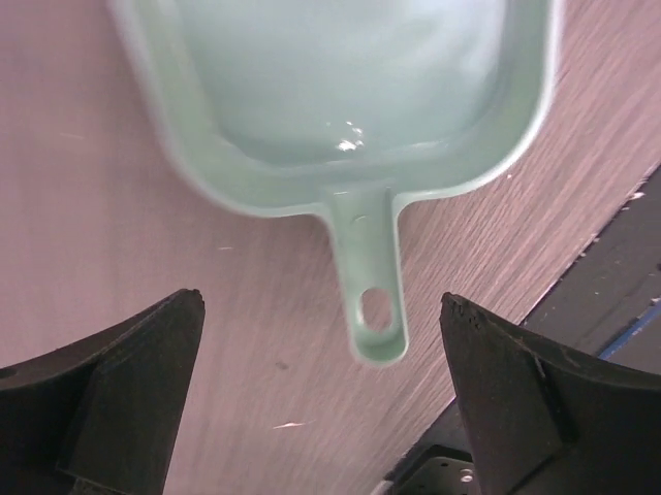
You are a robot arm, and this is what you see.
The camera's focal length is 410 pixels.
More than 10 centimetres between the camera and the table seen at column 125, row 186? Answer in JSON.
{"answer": true}
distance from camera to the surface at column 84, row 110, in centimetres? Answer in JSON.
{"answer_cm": 17.6}
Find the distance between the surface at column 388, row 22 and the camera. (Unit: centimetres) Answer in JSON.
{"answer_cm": 15.0}
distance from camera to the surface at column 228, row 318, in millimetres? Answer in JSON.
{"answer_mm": 247}
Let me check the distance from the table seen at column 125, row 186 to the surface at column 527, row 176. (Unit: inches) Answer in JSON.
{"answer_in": 7.5}
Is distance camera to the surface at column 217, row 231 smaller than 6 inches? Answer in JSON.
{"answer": false}
